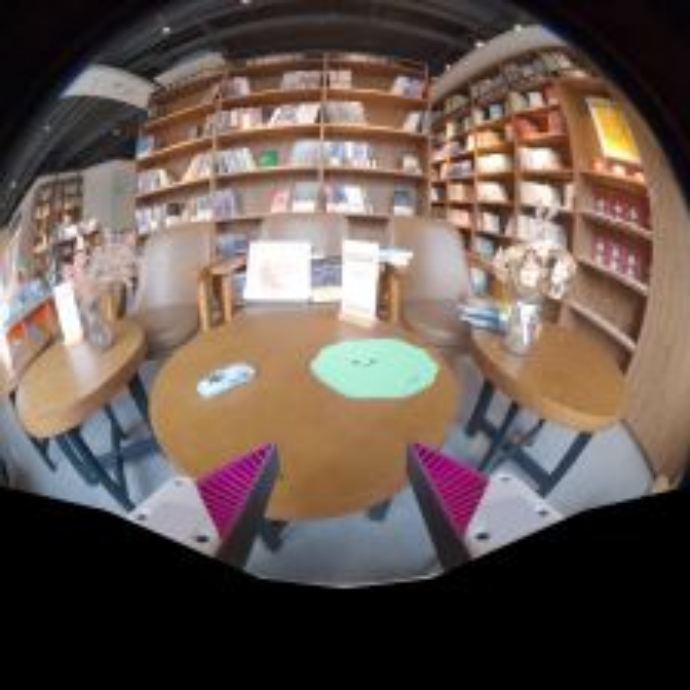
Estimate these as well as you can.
- point [207, 318] depth (from camera): 1.0m.
- point [186, 269] depth (from camera): 1.2m.
- point [466, 195] depth (from camera): 3.0m.
- point [568, 318] depth (from camera): 1.5m.
- point [383, 229] depth (from camera): 2.3m.
- point [506, 214] depth (from camera): 2.4m.
- point [519, 158] z distance from camera: 1.7m.
